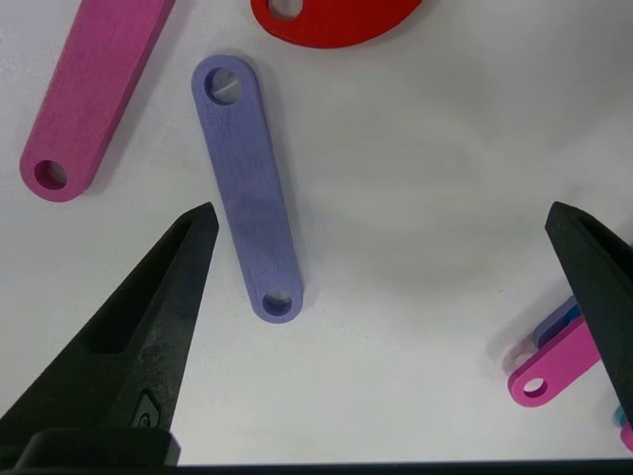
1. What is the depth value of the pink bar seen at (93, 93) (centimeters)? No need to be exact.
Around 12 centimeters.
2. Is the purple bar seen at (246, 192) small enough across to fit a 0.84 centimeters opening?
no
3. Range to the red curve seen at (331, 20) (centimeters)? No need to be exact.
12 centimeters, roughly.
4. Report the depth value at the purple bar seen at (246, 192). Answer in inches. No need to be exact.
Approximately 5 inches.
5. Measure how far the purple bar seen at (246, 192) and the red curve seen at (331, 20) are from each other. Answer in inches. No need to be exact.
Roughly 2 inches in a straight line.
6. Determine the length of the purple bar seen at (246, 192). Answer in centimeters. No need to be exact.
Roughly 9 centimeters.
